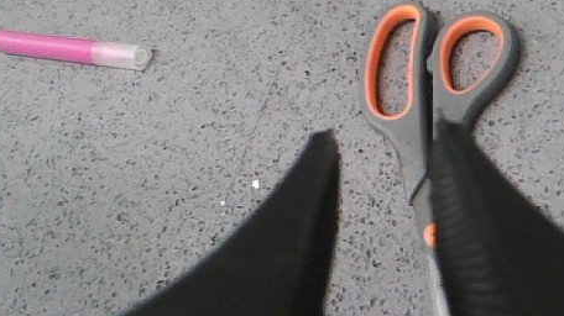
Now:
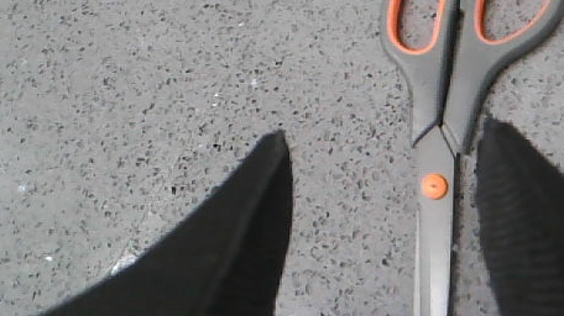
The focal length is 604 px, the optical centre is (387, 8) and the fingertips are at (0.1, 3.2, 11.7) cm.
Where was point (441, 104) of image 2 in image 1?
[428, 157]
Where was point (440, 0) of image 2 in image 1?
[409, 68]
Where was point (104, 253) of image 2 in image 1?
out of view
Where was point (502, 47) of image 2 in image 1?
[471, 94]
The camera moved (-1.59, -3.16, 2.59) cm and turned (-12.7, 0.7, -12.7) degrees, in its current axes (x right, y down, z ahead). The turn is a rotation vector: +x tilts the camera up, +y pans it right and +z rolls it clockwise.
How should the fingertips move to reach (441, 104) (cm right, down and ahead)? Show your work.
Match in image 1: (428, 157)
Lens distortion: small
Without the rotation = (428, 157) rotated by (12.7, -0.7, 12.7) degrees = (401, 26)
Parallax in y = 26 − 104 = -78 px
Pixels from centre = 26 − 8 = 18 px
Depth = (focal length × move down − pixels from centre × move ahead) ÷ parallax = (604 × (-3.16) − 18 × 2.59) ÷ (-78) = (-1908.64 − 46.62) ÷ (-78) = -1955.26 ÷ (-78) = 25.1 cm
Right of the camera = (x − centre x) × depth ÷ focal length = (441 − 387) × 25.1 ÷ 604 = 2.2 cm
Down from the camera = (y − centre y) × depth ÷ focal length = (104 − 8) × 25.1 ÷ 604 = 4.0 cm
Offset = (right, down, depth) − fingertips = (2.2, 4.0, 25.1) − (0.1, 3.2, 11.7) = (2.1, 0.8, 13.4) cm
Would the fingertips close on that exact spot? no
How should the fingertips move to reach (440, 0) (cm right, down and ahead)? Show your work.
Match in image 1: (409, 68)
Lens distortion: small
Without the rotation = (409, 68) rotated by (12.7, -0.7, 12.7) degrees = (403, -63)
Parallax in y = -63 − 0 = -63 px
Pixels from centre = -63 − 8 = -71 px
Depth = (focal length × move down − pixels from centre × move ahead) ÷ parallax = (604 × (-3.16) − (-71) × 2.59) ÷ (-63) = (-1908.64 − (-183.89)) ÷ (-63) = -1724.75 ÷ (-63) = 27.4 cm
Right of the camera = (x − centre x) × depth ÷ focal length = (440 − 387) × 27.4 ÷ 604 = 2.4 cm
Down from the camera = (y − centre y) × depth ÷ focal length = (0 − 8) × 27.4 ÷ 604 = -0.4 cm
Offset = (right, down, depth) − fingertips = (2.4, -0.4, 27.4) − (0.1, 3.2, 11.7) = (2.3, -3.6, 15.7) cm
Would the fingertips close on that exact spot? no
